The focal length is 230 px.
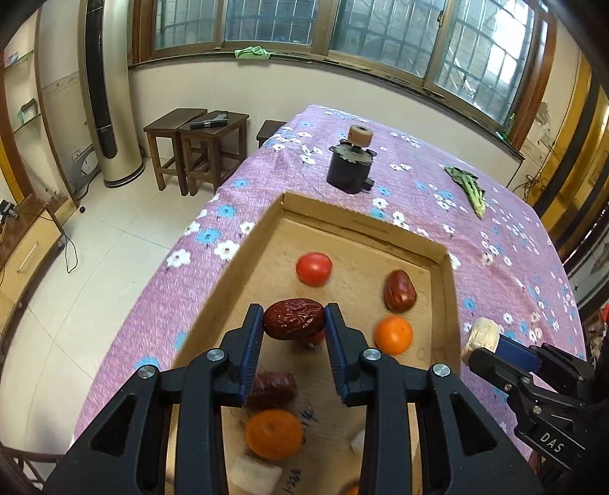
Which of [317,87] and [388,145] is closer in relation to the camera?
[388,145]

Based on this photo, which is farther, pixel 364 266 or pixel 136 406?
pixel 364 266

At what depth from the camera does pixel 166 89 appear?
3.806 feet

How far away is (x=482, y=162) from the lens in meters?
1.010

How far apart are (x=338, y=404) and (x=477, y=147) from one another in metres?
1.513

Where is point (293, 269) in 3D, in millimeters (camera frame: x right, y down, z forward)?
(0, 18, 228)

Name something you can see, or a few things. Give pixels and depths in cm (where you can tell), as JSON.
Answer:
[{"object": "tray", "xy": [365, 225], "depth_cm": 24.5}, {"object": "held red date", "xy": [294, 318], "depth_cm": 11.1}, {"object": "white chunk", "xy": [253, 476]}, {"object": "tomato", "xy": [313, 340]}, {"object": "orange fruit", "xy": [352, 490]}]

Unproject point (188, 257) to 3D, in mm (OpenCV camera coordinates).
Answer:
(-101, 7, 213)

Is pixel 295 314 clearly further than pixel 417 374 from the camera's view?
Yes

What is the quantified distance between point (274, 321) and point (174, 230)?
50.69 inches

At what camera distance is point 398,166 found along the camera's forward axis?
1.383 ft

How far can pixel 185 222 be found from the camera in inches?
49.35

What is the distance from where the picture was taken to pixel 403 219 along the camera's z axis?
30.8 centimetres

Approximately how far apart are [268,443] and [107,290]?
1229 mm

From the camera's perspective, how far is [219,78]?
108.7 cm

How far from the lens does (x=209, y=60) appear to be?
1.001 metres

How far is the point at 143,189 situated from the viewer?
1389mm

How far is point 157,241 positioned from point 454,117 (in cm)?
179.3
